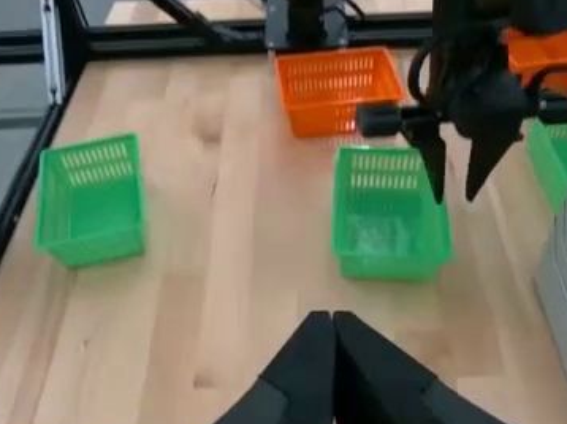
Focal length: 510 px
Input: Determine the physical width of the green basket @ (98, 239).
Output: About 11.6 cm, judging by the image.
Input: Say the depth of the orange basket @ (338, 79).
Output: It's 73.4 cm away.
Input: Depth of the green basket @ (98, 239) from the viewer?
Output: Looks like 53.2 cm.
